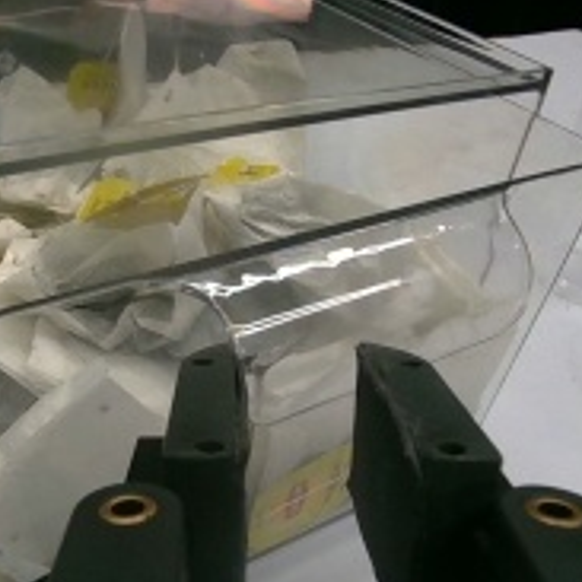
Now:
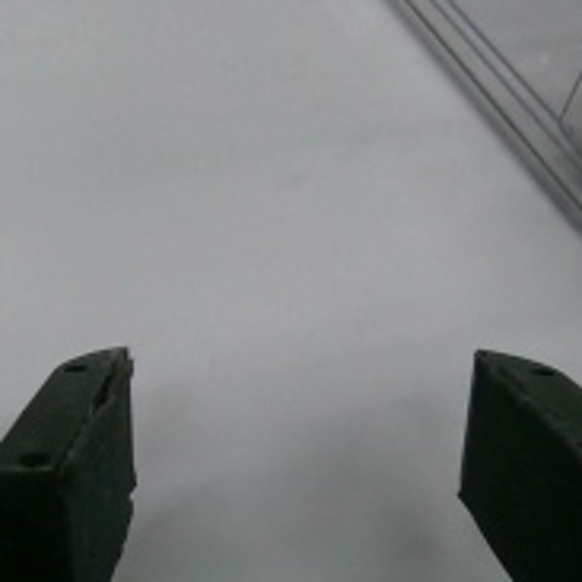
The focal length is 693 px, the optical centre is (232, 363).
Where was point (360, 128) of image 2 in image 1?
out of view
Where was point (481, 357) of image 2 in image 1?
on the gripper
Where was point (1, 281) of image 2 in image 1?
out of view
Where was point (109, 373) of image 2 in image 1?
on the gripper
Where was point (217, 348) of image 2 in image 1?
out of view
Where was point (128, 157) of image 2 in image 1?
out of view
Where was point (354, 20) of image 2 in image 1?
out of view
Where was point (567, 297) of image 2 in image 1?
out of view
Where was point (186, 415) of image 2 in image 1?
out of view
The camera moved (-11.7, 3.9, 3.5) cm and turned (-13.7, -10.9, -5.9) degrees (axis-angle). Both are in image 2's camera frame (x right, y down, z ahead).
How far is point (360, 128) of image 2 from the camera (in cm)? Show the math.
In image 1: out of view, so can't triangulate
Depth ≈ 17.5 cm
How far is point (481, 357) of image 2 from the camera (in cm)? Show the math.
In image 1: it moves with the camera, so can't triangulate
Depth ≈ 9.3 cm
